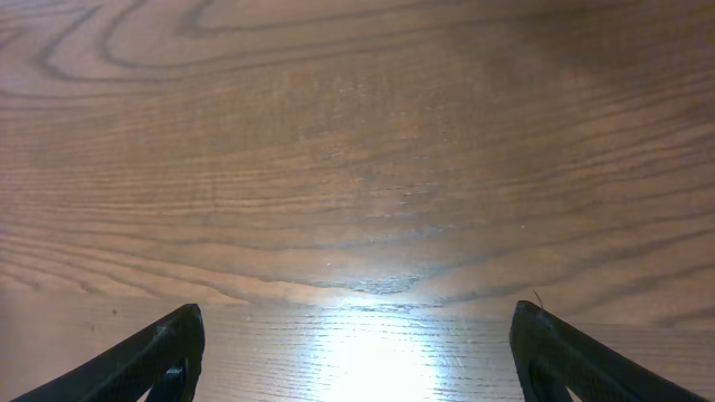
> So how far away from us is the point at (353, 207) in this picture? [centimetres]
About 27.2 centimetres
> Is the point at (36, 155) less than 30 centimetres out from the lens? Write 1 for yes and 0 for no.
0
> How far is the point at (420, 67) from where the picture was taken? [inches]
About 9.9 inches
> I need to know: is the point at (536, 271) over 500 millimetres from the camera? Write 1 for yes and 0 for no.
0
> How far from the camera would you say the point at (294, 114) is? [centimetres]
About 28.7 centimetres
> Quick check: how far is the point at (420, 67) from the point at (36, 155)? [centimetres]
About 42.5 centimetres
